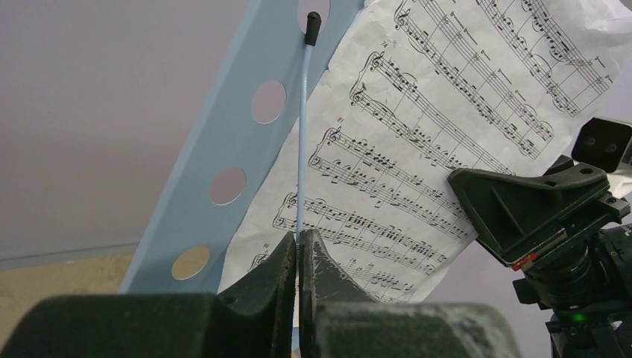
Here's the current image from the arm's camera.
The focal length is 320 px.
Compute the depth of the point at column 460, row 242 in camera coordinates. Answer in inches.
10.2 inches
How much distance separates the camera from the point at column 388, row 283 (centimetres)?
26.2 centimetres
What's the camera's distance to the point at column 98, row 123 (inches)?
19.7 inches
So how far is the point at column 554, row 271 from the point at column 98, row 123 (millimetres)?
620 millimetres
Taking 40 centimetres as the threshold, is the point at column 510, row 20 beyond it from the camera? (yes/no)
no
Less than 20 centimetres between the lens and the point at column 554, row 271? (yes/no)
no
